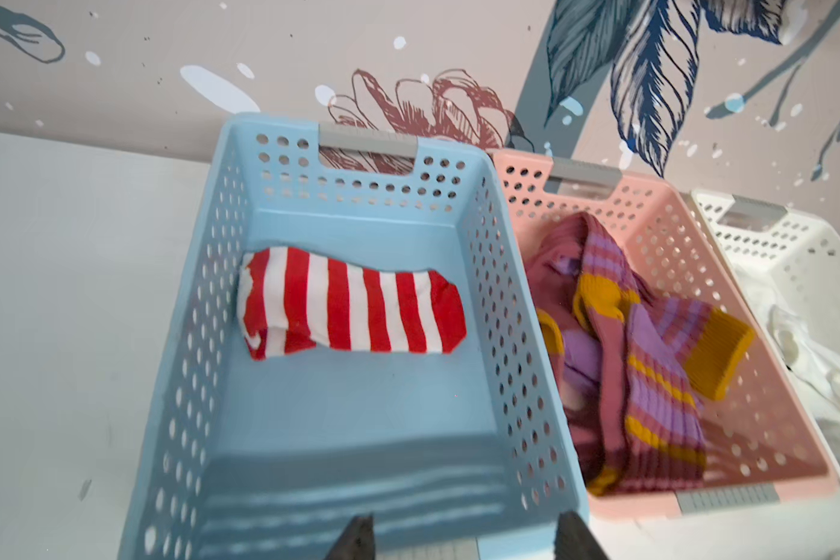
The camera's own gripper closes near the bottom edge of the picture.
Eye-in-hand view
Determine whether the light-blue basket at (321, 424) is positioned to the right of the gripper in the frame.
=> No.
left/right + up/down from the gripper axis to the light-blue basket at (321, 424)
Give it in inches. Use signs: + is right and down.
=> (-3.7, 4.3)
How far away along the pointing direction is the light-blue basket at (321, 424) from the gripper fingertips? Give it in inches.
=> 6.0
